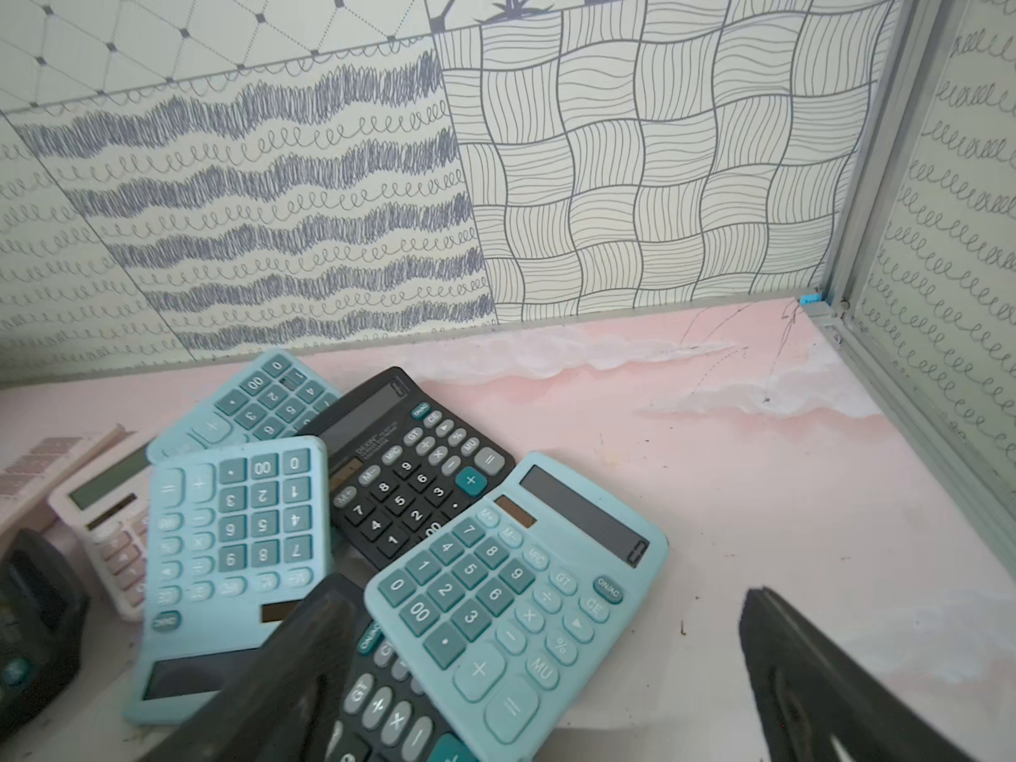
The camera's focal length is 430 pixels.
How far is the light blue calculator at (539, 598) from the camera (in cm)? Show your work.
Actual size: about 14.8 cm
Edges: (425, 688), (643, 517)
Size in the image = sqrt((643 - 425)^2 + (688 - 517)^2) = 277 px
Distance = focal length * actual size / size in the image = 430 * 14.8 / 277 = 23.0 cm
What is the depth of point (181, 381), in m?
0.510
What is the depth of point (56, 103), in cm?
39.1
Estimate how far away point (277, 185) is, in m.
0.433
